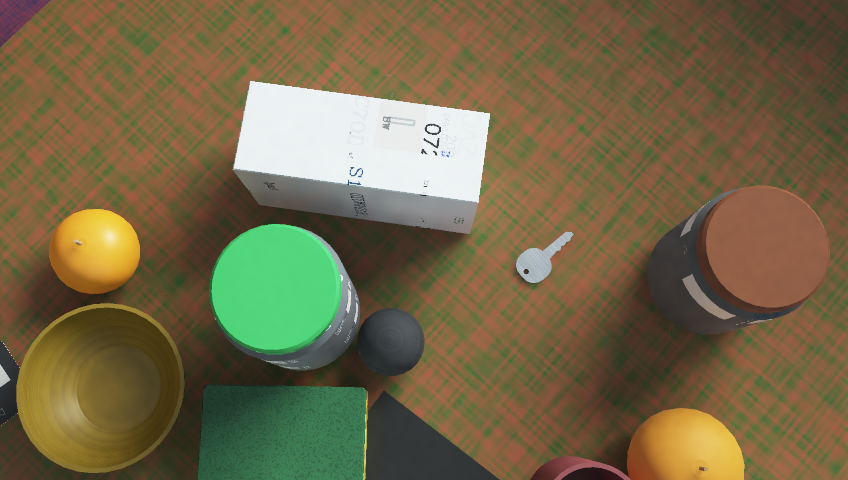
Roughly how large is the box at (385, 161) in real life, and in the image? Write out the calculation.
Actual size ≈ 16.1 cm
Edge pixels: (238, 141), (481, 174)
Apparent size = √((481 - 238)² + (174 - 141)²) = 245 px
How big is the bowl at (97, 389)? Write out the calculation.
Actual size ≈ 11.4 cm
Edge pixels: (38, 449), (161, 326)
Apparent size = √((161 - 38)² + (449 - 326)²) = 174 px
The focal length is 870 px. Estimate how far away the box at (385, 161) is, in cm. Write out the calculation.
Depth = focal length × actual size / apparent size = 870 × 16.1 / 245 = 57.2 cm
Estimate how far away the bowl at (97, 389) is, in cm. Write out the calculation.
Depth = focal length × actual size / apparent size = 870 × 11.4 / 174 = 57.0 cm
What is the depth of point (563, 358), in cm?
64.2
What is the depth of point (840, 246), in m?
0.659
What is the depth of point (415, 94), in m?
0.682
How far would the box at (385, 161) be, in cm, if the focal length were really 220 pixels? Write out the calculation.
Depth = focal length × actual size / apparent size = 220 × 16.1 / 245 = 14.5 cm
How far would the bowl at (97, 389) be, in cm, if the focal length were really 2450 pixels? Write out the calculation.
Depth = focal length × actual size / apparent size = 2450 × 11.4 / 174 = 160.5 cm
